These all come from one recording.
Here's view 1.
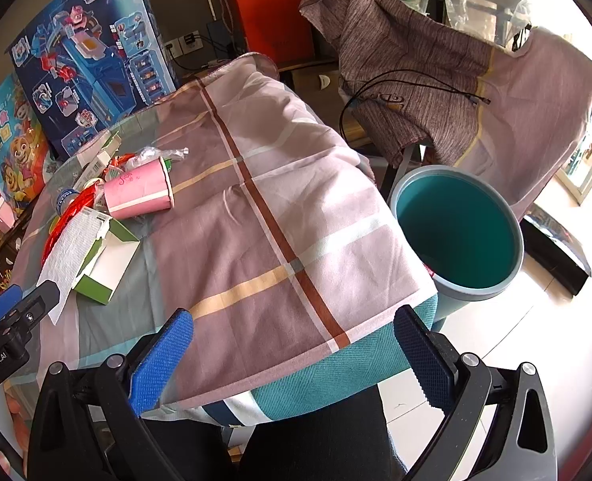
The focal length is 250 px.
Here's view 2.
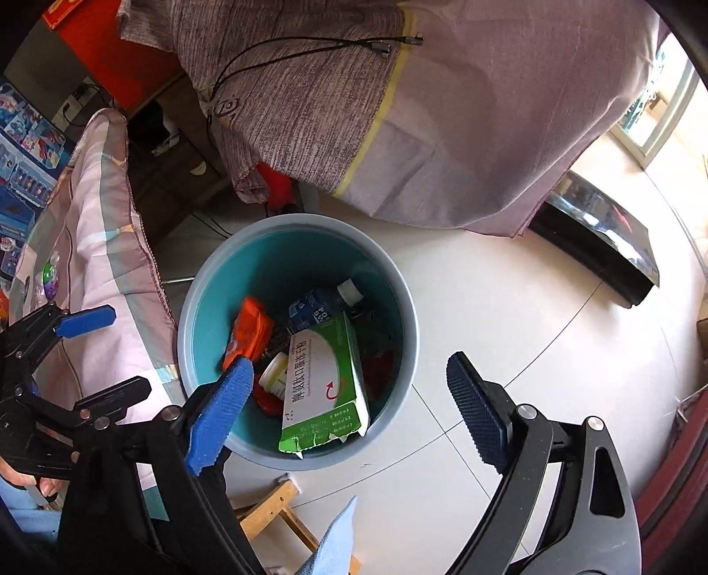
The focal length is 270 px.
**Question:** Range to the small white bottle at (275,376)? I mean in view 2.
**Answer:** It's about 0.286 m away.

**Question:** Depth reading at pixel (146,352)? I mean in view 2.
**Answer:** I'd estimate 0.204 m.

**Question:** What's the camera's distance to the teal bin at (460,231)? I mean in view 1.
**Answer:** The camera is 0.414 m from the teal bin at (460,231).

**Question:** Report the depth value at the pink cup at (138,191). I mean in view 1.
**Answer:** Looks like 0.242 m.

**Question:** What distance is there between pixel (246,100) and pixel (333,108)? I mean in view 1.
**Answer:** 0.431 m or so.

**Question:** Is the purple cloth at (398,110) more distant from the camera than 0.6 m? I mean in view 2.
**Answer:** Nope

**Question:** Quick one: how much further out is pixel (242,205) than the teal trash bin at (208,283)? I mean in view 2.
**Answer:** By about 0.533 m.

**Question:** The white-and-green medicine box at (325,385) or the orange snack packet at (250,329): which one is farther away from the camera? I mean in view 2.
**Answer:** Looks like the orange snack packet.

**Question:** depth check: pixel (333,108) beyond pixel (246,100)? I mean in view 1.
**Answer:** Yep

